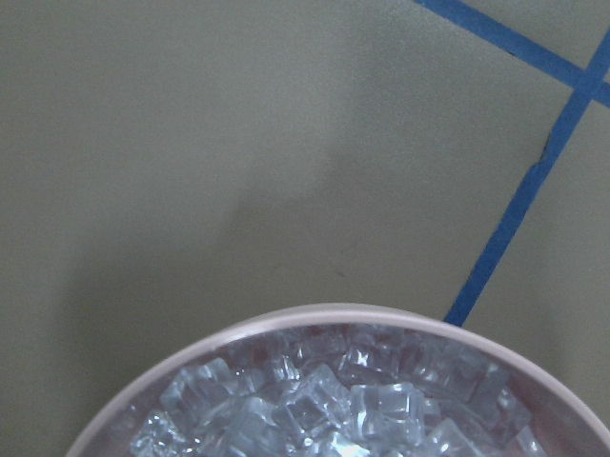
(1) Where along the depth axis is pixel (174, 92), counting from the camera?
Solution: 21.6 centimeters
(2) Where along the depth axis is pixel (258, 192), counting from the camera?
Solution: 22.1 centimeters
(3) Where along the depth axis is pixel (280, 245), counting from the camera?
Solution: 22.3 centimeters
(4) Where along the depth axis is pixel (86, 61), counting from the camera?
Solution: 21.5 centimeters
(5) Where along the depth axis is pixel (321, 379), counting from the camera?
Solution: 17.8 centimeters
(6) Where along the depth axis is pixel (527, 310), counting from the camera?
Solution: 22.6 centimeters
